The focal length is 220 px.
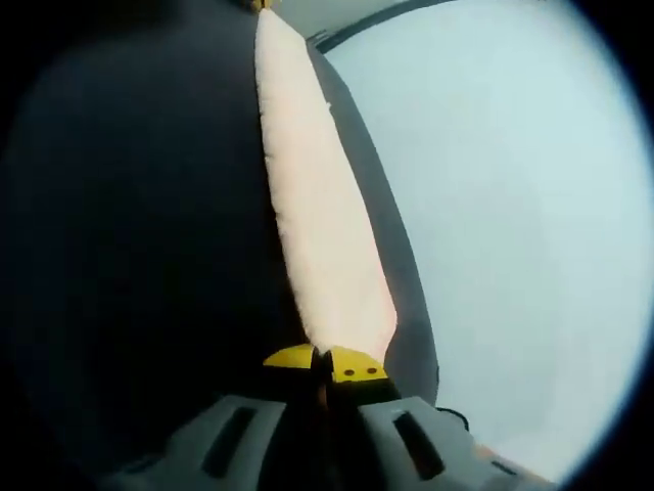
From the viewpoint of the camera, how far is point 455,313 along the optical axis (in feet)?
1.460

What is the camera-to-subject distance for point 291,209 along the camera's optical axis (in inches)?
5.80

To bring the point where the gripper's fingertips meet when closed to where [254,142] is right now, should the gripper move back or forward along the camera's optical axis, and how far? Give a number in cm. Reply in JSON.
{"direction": "forward", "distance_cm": 2.7}

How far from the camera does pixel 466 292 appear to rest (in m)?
0.434

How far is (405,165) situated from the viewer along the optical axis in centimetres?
55.3

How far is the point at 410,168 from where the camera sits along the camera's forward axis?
1.781 feet

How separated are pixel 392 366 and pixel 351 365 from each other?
189mm

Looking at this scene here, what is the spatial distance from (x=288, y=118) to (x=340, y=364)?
8.17 inches

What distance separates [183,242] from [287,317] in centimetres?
7.5

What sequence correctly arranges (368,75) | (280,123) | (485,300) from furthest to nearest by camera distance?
(368,75) → (485,300) → (280,123)

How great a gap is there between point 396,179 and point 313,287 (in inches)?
20.54

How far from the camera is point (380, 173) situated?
0.525 metres

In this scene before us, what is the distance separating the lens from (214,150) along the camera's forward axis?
0.389 ft

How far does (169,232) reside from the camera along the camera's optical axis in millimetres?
83

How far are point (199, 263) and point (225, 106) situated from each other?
0.428 ft

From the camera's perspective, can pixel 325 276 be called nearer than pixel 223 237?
No

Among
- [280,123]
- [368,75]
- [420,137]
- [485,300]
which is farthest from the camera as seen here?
[368,75]

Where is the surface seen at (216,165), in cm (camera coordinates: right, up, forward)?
(-7.1, 5.1, 11.8)

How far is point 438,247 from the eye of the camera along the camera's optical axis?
488 mm

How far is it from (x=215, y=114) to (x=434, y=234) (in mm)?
521

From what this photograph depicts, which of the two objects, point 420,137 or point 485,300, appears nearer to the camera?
point 485,300

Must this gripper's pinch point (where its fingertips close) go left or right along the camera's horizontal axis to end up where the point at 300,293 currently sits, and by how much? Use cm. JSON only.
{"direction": "left", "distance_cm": 2.8}

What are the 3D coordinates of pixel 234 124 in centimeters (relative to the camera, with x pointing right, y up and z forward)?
(-7.4, 9.6, 14.0)

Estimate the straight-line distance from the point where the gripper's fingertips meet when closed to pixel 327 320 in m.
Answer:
0.014

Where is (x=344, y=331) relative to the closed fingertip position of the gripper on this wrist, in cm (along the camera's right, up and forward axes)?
(0.1, -0.3, 1.0)

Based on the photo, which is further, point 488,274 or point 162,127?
point 488,274

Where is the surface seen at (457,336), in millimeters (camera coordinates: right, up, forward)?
(325, -226, 432)
